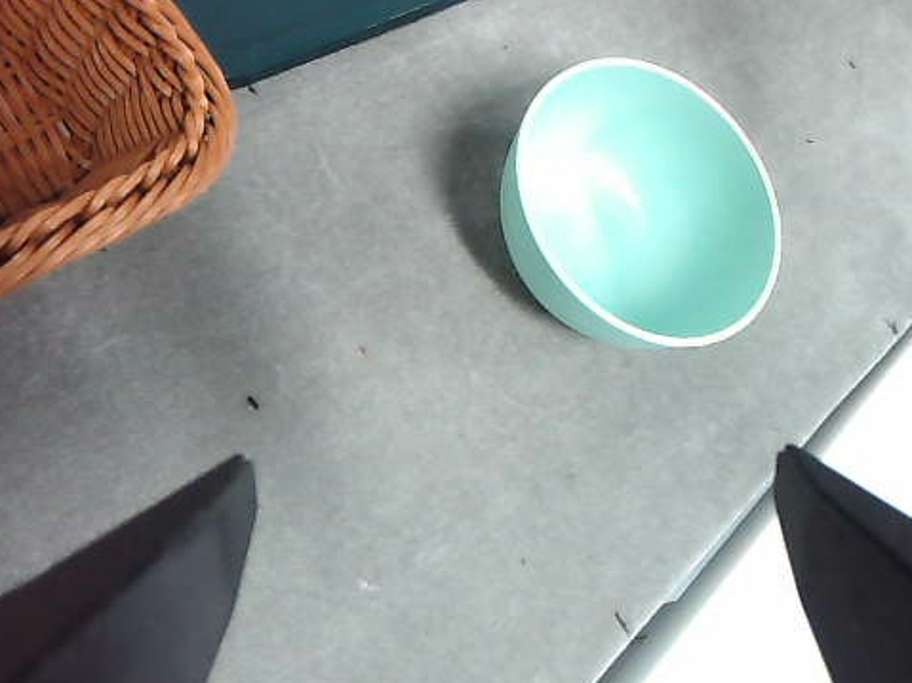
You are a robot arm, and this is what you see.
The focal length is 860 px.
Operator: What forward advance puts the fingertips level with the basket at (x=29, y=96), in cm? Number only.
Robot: 18.7
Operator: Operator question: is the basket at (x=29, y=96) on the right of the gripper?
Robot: No
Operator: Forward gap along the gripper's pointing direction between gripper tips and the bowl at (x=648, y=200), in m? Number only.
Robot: 0.277
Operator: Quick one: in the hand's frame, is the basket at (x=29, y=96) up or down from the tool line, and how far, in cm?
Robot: 2.3 up
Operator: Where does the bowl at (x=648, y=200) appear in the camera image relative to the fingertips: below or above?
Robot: Above
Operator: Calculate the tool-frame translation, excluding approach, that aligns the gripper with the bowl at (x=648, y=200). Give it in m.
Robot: 0.058 right / 0.039 down
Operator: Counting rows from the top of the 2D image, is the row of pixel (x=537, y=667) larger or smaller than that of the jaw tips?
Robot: Larger
